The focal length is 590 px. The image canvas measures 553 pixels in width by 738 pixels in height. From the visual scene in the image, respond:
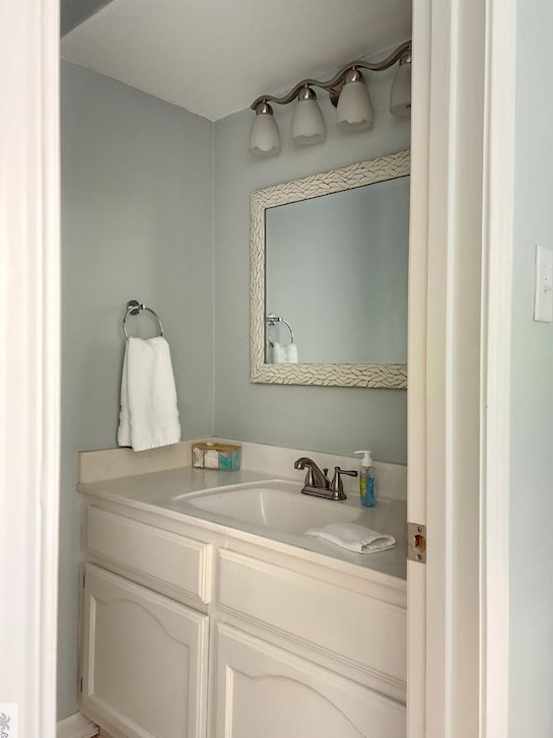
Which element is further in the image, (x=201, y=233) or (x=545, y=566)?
(x=201, y=233)

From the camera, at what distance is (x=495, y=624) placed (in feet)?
2.89

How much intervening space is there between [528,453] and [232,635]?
0.86 m

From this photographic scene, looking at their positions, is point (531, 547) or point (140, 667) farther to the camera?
point (140, 667)

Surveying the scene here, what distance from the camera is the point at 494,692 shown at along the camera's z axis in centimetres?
87

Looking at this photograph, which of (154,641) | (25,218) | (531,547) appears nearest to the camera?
(25,218)

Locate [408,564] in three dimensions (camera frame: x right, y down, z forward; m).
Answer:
(0.22, 0.33, 0.97)

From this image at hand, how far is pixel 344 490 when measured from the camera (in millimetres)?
1795

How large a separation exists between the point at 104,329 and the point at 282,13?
110 centimetres

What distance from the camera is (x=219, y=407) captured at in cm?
230

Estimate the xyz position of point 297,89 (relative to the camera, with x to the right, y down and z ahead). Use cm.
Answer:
(7, -90, 190)

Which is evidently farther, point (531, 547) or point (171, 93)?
point (171, 93)

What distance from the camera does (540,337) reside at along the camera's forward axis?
1.00m

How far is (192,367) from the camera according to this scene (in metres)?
2.25

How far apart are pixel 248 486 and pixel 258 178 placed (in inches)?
43.4

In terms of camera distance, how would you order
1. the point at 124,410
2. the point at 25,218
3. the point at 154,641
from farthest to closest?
the point at 124,410, the point at 154,641, the point at 25,218

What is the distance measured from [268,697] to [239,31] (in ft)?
5.78

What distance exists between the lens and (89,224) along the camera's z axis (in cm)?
195

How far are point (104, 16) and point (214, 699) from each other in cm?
183

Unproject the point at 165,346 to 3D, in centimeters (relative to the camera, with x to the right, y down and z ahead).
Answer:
(-38, -8, 204)

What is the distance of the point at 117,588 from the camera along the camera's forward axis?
176 centimetres

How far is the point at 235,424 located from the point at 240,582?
2.89ft

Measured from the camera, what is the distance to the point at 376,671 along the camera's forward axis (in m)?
1.12
